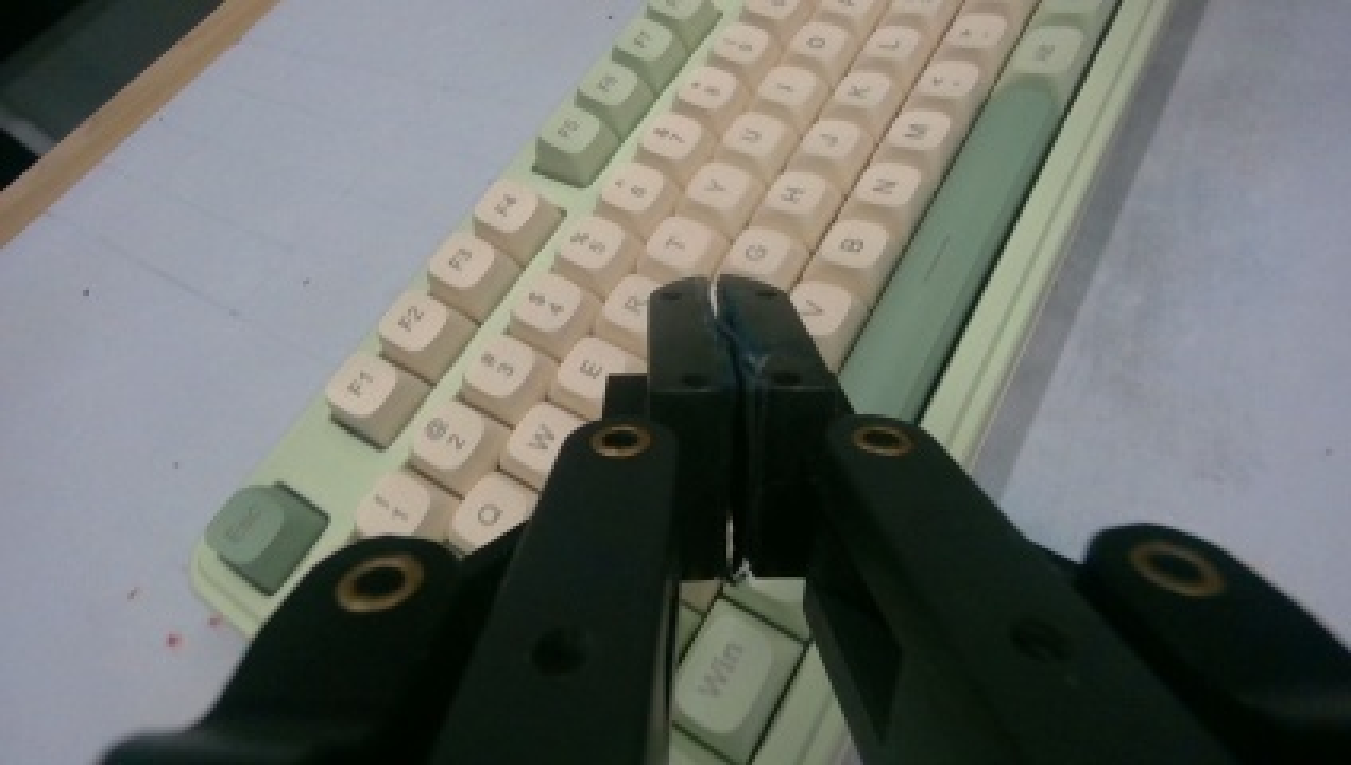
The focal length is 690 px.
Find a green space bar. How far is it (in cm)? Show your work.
Pixel: (906, 339)
Opposite edges: (920, 230), (988, 264)
Size in pixels = √((988 - 920)² + (264 - 230)²) = 76 px
Real size ≈ 1.6 cm
Distance = focal length × real size / size in pixels = 690 × 1.6 / 76 = 14.5 cm
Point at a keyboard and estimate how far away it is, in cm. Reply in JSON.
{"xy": [842, 151], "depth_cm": 16.9}
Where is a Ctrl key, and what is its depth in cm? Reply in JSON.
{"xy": [266, 530], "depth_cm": 14.5}
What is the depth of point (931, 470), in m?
0.073
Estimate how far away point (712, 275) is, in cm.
16.5
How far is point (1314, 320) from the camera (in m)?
0.152
